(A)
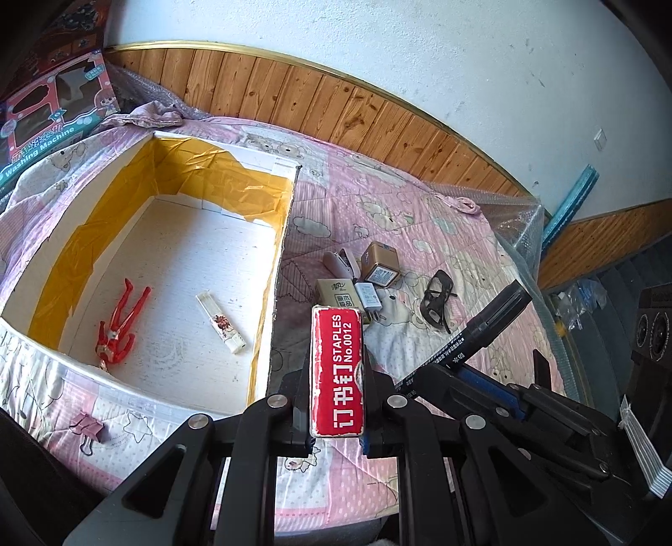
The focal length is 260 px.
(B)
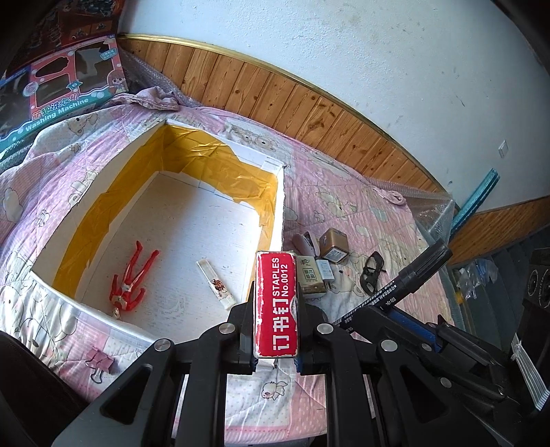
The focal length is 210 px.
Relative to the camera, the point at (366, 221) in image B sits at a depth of 623 mm.
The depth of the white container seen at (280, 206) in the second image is 273 mm.
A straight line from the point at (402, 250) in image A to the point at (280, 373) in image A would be 350 mm long.
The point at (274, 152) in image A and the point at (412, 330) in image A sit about 512 mm from each other.
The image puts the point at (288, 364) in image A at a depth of 275 mm.
